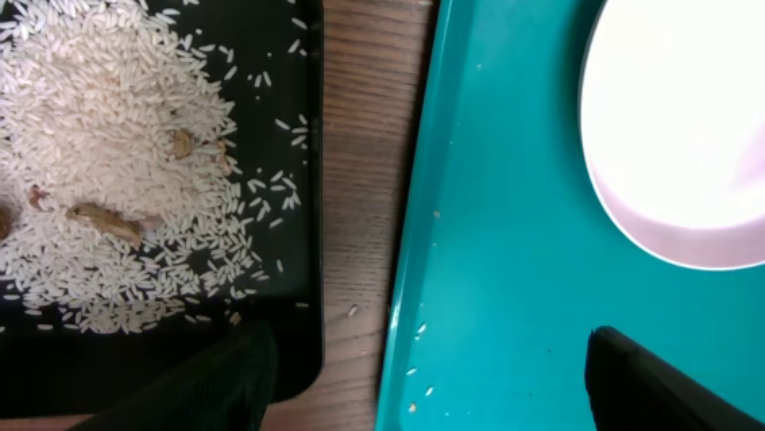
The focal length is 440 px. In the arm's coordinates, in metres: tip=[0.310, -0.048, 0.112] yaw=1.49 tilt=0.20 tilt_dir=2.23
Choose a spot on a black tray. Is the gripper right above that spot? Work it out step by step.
Black tray: pixel (73, 370)
Where the gripper would land: (394, 179)
Error right in the picture ≈ -0.148 m
Error up in the picture ≈ -0.081 m
Picture right, in the arm's axes = (cos(yaw), sin(yaw)) = (cos(1.49), sin(1.49)) = (0.081, 0.997)
Picture up, in the arm's axes = (-sin(yaw), cos(yaw)) = (-0.997, 0.081)
Move = error right · picture right + error up · picture up = -0.148 · (0.081, 0.997) + (-0.081) · (-0.997, 0.081) = (0.069, -0.154) m
Goal = tip + move = (0.310, -0.048) + (0.069, -0.154) = (0.379, -0.202) m
Distance to move = √(0.069² + (-0.154)²) = 0.169 m
Lined up (within 0.02 m)? 0.169 ≥ 0.02, so no
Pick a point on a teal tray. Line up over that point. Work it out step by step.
Teal tray: pixel (522, 270)
Where the gripper would land: (394, 179)
Error right in the picture ≈ 0.067 m
Error up in the picture ≈ -0.052 m
Picture right, in the arm's axes = (cos(yaw), sin(yaw)) = (cos(1.49), sin(1.49)) = (0.081, 0.997)
Picture up, in the arm's axes = (-sin(yaw), cos(yaw)) = (-0.997, 0.081)
Move = error right · picture right + error up · picture up = 0.067 · (0.081, 0.997) + (-0.052) · (-0.997, 0.081) = (0.057, 0.063) m
Goal = tip + move = (0.310, -0.048) + (0.057, 0.063) = (0.367, 0.015) m
Distance to move = √(0.057² + 0.063²) = 0.085 m
Already lined up (within 0.02 m)? 0.085 ≥ 0.02, so no
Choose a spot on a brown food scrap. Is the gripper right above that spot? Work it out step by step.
Brown food scrap: pixel (85, 212)
Where the gripper would land: (394, 179)
Error right in the picture ≈ -0.132 m
Error up in the picture ≈ -0.009 m
Picture right, in the arm's axes = (cos(yaw), sin(yaw)) = (cos(1.49), sin(1.49)) = (0.081, 0.997)
Picture up, in the arm's axes = (-sin(yaw), cos(yaw)) = (-0.997, 0.081)
Move = error right · picture right + error up · picture up = -0.132 · (0.081, 0.997) + (-0.009) · (-0.997, 0.081) = (-0.002, -0.132) m
Goal = tip + move = (0.310, -0.048) + (-0.002, -0.132) = (0.308, -0.180) m
Distance to move = √((-0.002)² + (-0.132)²) = 0.132 m
Lined up (within 0.02 m)? 0.132 ≥ 0.02, so no
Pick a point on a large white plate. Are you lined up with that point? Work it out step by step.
Large white plate: pixel (723, 80)
Where the gripper would land: (394, 179)
Error right in the picture ≈ 0.157 m
Error up in the picture ≈ 0.047 m
Picture right, in the arm's axes = (cos(yaw), sin(yaw)) = (cos(1.49), sin(1.49)) = (0.081, 0.997)
Picture up, in the arm's axes = (-sin(yaw), cos(yaw)) = (-0.997, 0.081)
Move = error right · picture right + error up · picture up = 0.157 · (0.081, 0.997) + 0.047 · (-0.997, 0.081) = (-0.034, 0.160) m
Goal = tip + move = (0.310, -0.048) + (-0.034, 0.160) = (0.276, 0.112) m
Distance to move = √((-0.034)² + 0.160²) = 0.164 m
Lined up (within 0.02 m)? 0.164 ≥ 0.02, so no
